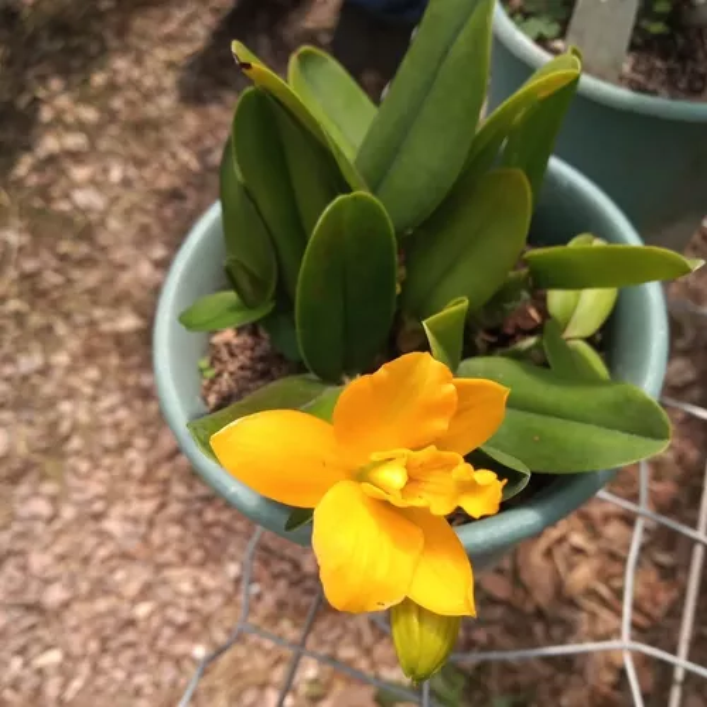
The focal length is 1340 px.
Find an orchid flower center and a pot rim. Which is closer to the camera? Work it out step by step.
Orchid flower center: at (416, 478), depth ≈ 28.9 cm
Pot rim: at (475, 530), depth ≈ 34.1 cm
Depths: 28.9 < 34.1
Closer to the camera: orchid flower center
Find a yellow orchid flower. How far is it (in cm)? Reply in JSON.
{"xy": [381, 480], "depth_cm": 28.6}
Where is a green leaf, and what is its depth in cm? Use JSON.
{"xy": [571, 419], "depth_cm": 33.7}
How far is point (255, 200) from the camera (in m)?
0.350
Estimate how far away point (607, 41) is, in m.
0.423
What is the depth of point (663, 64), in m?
0.471
